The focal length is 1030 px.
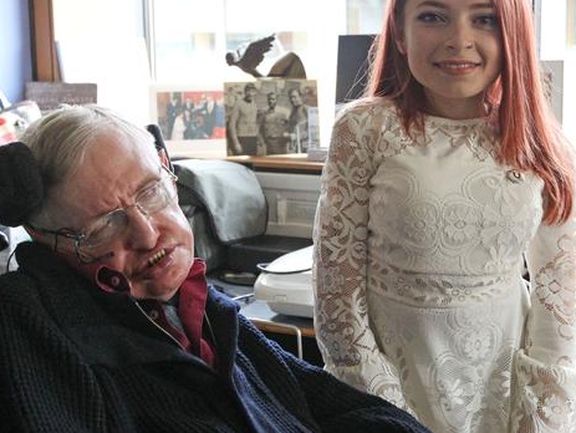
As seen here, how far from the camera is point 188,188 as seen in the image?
9.33 feet

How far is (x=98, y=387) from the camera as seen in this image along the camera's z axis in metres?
1.27

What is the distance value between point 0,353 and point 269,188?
1.89 meters

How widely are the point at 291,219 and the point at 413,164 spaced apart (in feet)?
4.76

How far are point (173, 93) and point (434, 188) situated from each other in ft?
6.44

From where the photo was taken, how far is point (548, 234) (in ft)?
5.40

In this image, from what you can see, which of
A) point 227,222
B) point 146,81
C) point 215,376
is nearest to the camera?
point 215,376

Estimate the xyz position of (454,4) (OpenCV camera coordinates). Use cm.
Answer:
(26, -33, 160)

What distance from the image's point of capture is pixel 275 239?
296 centimetres

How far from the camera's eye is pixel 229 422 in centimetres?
138

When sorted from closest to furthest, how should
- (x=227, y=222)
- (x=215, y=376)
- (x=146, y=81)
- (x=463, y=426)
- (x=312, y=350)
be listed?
(x=215, y=376)
(x=463, y=426)
(x=312, y=350)
(x=227, y=222)
(x=146, y=81)

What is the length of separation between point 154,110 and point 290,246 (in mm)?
876

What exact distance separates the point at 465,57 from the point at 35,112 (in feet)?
5.91

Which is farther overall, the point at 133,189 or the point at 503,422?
the point at 503,422

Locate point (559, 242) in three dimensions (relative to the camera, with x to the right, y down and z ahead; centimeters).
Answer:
(43, 4, 164)

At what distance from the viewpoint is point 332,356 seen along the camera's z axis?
65.0 inches

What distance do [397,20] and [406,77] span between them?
0.09 meters

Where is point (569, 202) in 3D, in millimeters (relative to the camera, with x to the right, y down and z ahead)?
(442, -22, 1630)

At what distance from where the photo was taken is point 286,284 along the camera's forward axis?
92.3 inches

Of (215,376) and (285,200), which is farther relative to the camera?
(285,200)

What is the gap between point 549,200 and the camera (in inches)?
64.3

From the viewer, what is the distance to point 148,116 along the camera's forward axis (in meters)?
3.51

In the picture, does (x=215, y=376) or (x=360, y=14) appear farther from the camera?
(x=360, y=14)
